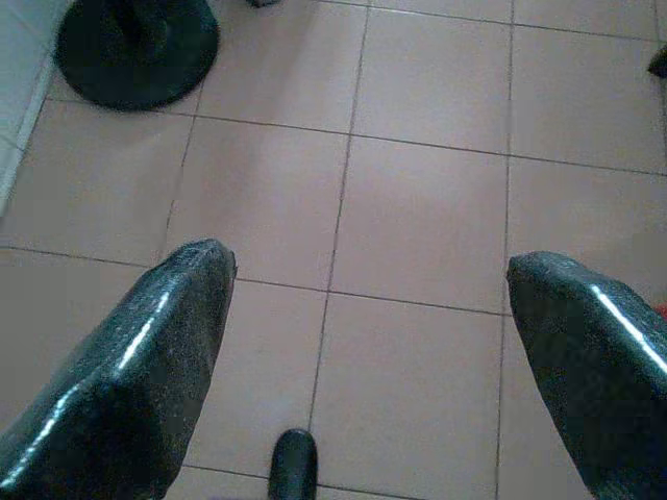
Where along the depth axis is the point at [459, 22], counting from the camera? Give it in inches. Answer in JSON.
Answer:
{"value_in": 35.1}
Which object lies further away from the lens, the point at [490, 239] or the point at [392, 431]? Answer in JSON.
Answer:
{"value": "point at [490, 239]"}
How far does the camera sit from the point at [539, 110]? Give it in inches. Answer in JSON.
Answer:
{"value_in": 33.3}
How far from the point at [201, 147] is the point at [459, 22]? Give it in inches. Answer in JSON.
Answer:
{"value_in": 23.3}
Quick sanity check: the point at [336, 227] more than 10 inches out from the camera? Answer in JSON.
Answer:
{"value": true}
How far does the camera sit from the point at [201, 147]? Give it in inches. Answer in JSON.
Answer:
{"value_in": 31.5}
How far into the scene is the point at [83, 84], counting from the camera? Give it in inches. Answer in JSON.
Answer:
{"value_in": 31.8}
